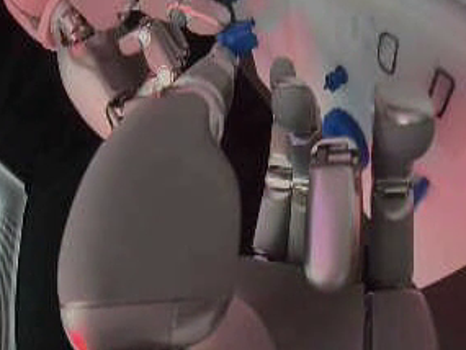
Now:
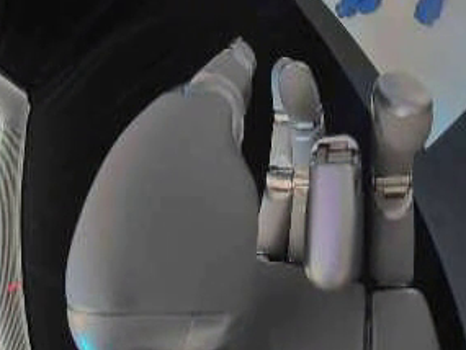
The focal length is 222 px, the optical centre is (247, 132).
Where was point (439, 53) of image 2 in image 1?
[426, 222]
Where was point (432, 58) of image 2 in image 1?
[420, 224]
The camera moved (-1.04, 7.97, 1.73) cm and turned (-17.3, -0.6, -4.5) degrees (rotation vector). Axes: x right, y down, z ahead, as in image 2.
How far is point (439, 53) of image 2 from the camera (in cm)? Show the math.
Match in image 1: (426, 222)
Lens distortion: too large to triangulate
Depth ≈ 13.9 cm
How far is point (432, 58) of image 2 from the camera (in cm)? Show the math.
Match in image 1: (420, 224)
Lens distortion: too large to triangulate
Depth ≈ 14.9 cm
